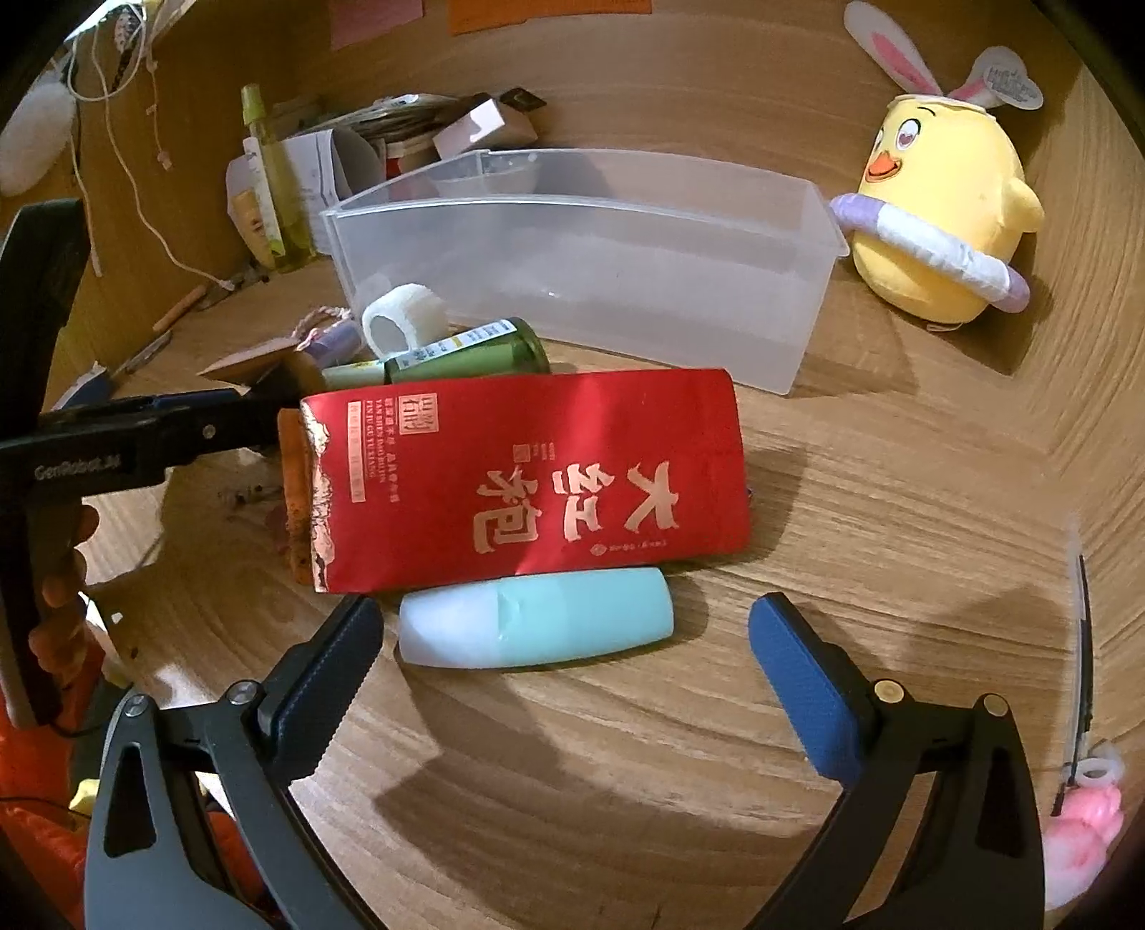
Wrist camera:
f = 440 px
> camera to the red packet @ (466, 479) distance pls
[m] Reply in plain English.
That's 0.109 m.
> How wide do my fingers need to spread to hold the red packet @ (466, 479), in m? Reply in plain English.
I'd say 0.052 m.
